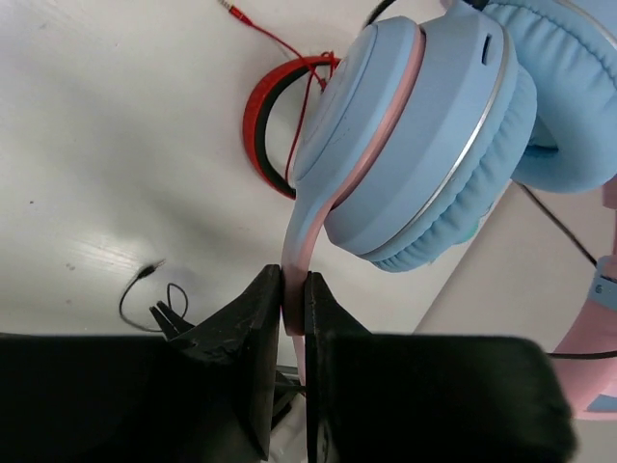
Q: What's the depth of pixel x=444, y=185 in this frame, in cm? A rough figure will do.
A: Roughly 9 cm.
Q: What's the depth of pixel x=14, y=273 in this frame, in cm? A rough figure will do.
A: Roughly 35 cm.
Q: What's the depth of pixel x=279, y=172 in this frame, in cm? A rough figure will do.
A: Roughly 46 cm.
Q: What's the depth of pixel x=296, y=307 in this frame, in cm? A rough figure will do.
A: Roughly 14 cm.
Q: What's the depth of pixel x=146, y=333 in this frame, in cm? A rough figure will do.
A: Roughly 45 cm.
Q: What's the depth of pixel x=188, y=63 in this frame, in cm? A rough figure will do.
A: Roughly 35 cm.
